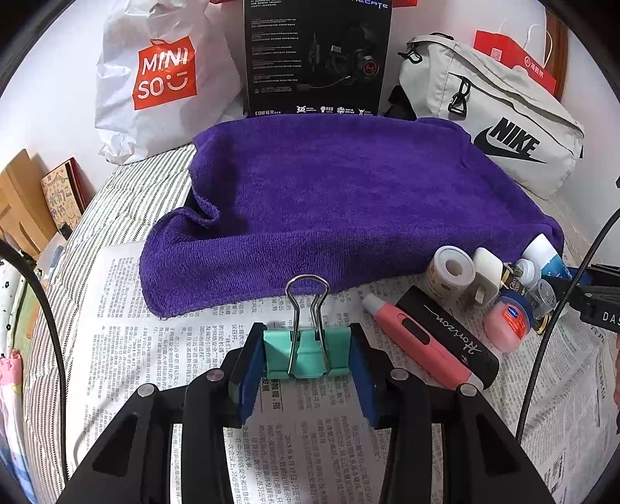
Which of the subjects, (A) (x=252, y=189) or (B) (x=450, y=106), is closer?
(A) (x=252, y=189)

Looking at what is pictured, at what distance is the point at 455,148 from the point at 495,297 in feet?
0.762

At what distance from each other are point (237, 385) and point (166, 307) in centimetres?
8.5

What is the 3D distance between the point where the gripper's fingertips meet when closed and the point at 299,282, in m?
0.028

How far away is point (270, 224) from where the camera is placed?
0.171 m

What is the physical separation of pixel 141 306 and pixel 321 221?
14.2cm

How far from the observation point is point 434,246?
0.422 ft

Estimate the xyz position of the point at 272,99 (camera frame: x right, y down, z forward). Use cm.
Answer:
(-5.1, -25.7, 29.2)

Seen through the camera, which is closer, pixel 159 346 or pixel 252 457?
pixel 252 457

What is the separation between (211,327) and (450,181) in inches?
10.67

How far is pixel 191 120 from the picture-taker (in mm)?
244

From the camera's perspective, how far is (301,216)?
6.89 inches

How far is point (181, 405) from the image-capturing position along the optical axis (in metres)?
0.063

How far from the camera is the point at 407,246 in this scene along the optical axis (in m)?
0.127

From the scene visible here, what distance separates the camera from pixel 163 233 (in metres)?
0.120

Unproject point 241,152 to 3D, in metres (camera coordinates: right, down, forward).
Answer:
(-0.069, -0.125, 0.227)

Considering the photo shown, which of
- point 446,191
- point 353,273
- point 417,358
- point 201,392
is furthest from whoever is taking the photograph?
point 446,191

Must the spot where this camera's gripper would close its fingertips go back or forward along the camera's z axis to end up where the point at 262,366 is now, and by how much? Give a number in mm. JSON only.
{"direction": "back", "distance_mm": 30}

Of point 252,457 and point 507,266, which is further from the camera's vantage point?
point 507,266

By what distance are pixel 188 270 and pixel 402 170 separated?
0.223 m

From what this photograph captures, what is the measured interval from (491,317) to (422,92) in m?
0.359

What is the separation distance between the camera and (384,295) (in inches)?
5.59

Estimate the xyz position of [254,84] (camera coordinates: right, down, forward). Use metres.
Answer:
(-0.077, -0.271, 0.267)

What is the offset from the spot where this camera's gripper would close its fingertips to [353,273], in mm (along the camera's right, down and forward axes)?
(27, -33, 3)

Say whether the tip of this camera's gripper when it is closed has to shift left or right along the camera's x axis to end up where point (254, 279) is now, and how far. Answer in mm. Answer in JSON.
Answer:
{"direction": "left", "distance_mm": 28}

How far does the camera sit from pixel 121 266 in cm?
14.7

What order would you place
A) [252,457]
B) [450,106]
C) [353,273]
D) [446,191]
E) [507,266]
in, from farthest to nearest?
[450,106]
[446,191]
[507,266]
[353,273]
[252,457]
